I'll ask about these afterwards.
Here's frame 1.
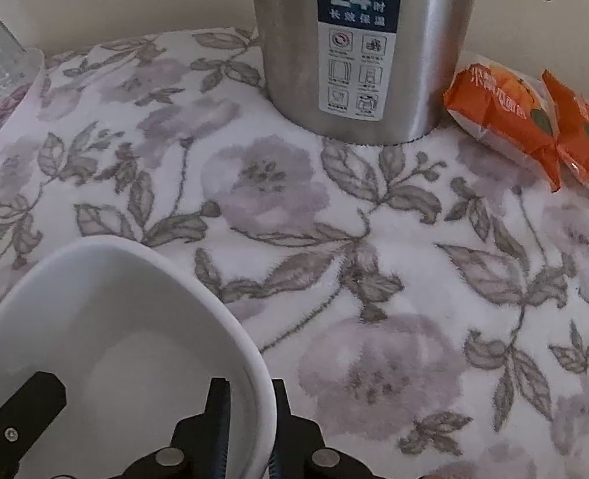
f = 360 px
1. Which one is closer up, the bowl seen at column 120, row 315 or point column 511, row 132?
bowl seen at column 120, row 315
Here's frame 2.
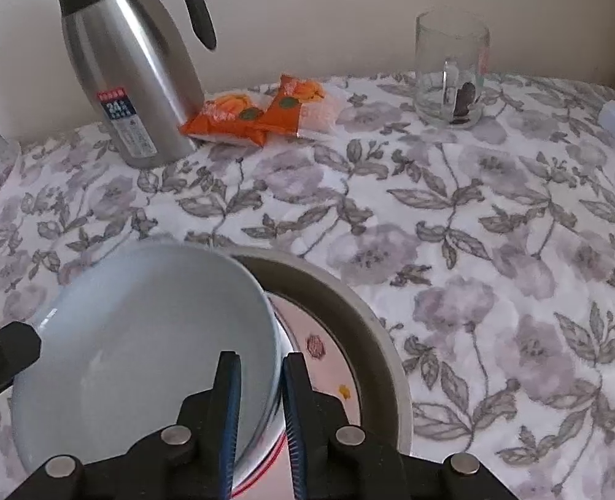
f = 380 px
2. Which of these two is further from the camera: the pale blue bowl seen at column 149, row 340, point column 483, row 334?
point column 483, row 334
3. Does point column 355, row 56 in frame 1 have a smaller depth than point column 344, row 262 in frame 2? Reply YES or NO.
YES.
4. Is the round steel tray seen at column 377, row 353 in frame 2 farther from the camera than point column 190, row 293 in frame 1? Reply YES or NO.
YES.
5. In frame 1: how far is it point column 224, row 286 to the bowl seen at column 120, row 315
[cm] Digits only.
5.1
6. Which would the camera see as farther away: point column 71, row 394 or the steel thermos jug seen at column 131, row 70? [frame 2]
steel thermos jug seen at column 131, row 70
